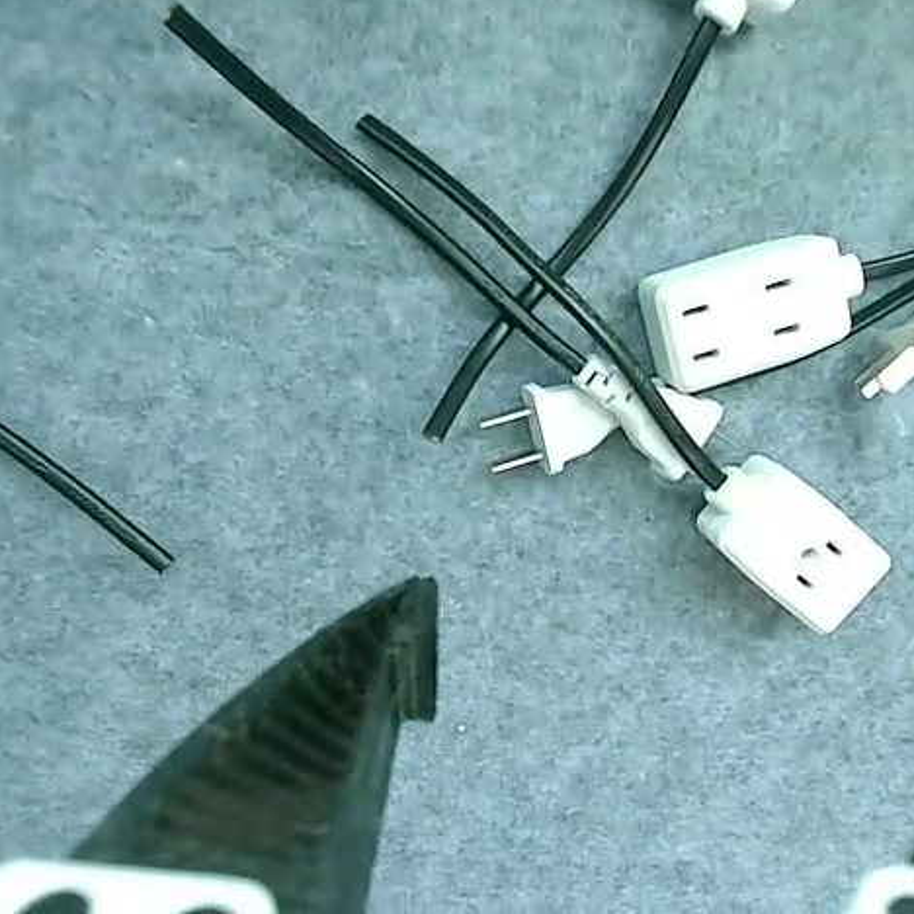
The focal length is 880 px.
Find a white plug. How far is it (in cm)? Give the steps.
Pixel: (748, 309)
Edges: (648, 341), (861, 276)
Apparent size = √((861 - 648)² + (341 - 276)²) = 223 px
Physical size ≈ 5.6 cm
Distance = focal length × physical size / apparent size = 880 × 5.6 / 223 = 22.1 cm
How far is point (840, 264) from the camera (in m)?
0.224
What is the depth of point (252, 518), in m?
0.240
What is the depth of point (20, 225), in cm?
21.7
